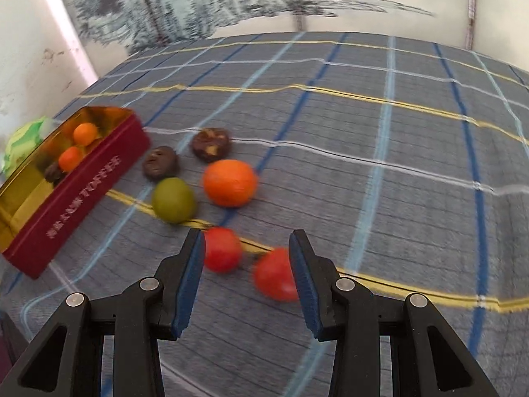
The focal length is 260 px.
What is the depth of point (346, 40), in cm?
44.9
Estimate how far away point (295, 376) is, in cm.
11.0
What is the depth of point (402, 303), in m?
0.07
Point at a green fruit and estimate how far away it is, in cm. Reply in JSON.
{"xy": [173, 201], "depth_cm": 19.4}
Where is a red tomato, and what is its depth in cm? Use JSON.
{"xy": [272, 274], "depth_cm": 13.7}
